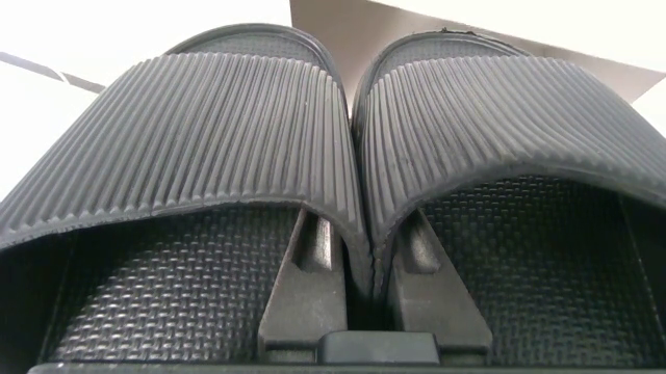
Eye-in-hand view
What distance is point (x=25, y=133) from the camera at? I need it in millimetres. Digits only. 1240
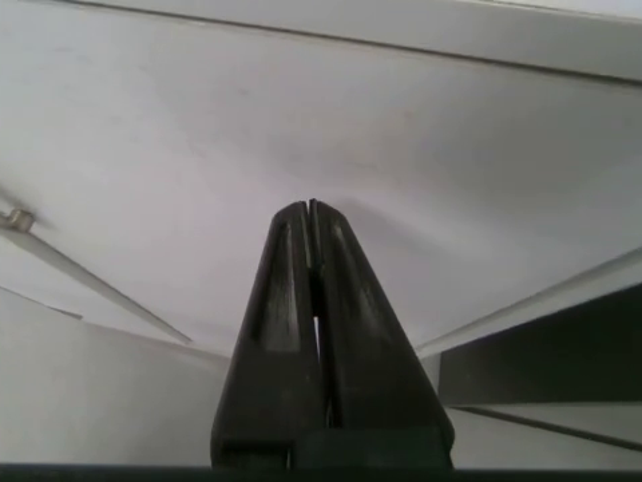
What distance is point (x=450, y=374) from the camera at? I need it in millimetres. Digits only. 848
